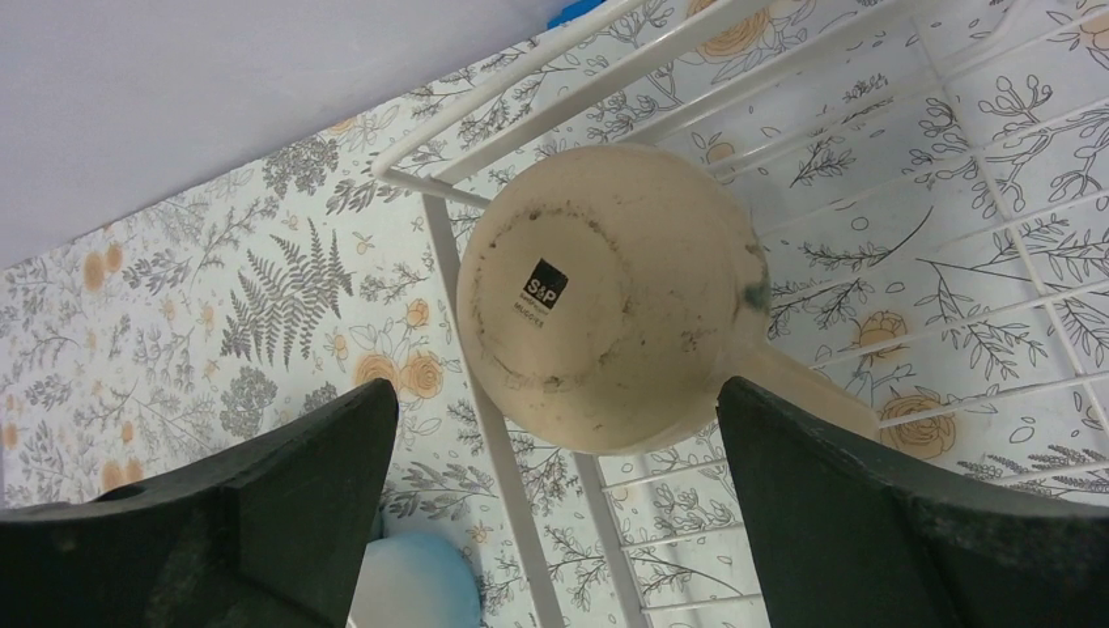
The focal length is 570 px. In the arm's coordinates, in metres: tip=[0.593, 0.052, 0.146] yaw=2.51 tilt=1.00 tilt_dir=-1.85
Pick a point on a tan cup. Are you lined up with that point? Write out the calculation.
Tan cup: pixel (614, 280)
Spot straight below the gripper: (568, 388)
Offset right in the image: about 0.015 m
Offset up in the image: about 0.029 m
Image right, in the arm's axes = (cos(yaw), sin(yaw)) = (cos(2.51), sin(2.51)) = (-0.807, 0.590)
Image up, in the arm's axes = (-sin(yaw), cos(yaw)) = (-0.590, -0.807)
Move = offset right * image right + offset up * image up = 0.015 * (-0.807, 0.590) + 0.029 * (-0.590, -0.807) = (-0.029, -0.015) m
Goal = tip + move = (0.593, 0.052) + (-0.029, -0.015) = (0.564, 0.037) m
Distance to move = sqrt((-0.029)^2 + (-0.015)^2) = 0.033 m
Lined up (within 0.02 m)? 0.033 >= 0.02, so no
